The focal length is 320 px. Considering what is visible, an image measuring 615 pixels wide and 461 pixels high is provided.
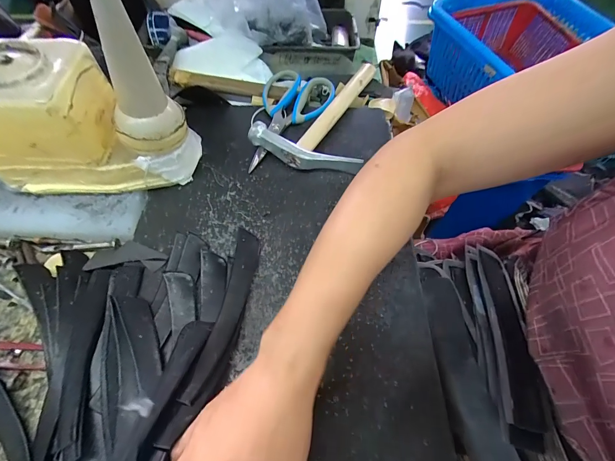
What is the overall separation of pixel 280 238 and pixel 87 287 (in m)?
0.201

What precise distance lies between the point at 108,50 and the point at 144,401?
11.25 inches

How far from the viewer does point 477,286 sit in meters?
0.327

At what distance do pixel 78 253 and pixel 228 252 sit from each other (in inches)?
6.67

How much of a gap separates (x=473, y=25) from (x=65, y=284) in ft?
3.245

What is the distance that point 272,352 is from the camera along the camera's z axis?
207mm

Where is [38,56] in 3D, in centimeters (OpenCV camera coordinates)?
(-25.1, -16.2, 29.5)

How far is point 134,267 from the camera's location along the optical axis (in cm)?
31.5

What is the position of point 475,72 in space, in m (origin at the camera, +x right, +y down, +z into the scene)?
(0.388, -0.365, 0.730)

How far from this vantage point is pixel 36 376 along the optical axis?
0.957ft

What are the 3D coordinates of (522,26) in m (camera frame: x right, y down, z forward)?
(0.600, -0.568, 0.881)

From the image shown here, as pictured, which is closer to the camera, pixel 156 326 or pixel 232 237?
pixel 156 326

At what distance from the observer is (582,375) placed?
0.232 m

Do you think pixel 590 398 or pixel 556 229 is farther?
pixel 556 229

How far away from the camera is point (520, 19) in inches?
34.04

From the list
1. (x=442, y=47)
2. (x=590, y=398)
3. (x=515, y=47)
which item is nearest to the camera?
(x=590, y=398)

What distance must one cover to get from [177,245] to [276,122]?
205 millimetres

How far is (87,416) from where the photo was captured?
24.9cm

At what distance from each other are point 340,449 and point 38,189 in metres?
0.401

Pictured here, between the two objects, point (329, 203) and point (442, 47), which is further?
point (442, 47)

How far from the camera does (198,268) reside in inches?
12.45

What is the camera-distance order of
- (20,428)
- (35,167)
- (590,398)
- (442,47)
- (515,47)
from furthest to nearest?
(515,47), (442,47), (35,167), (20,428), (590,398)

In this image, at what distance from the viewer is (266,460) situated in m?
0.182
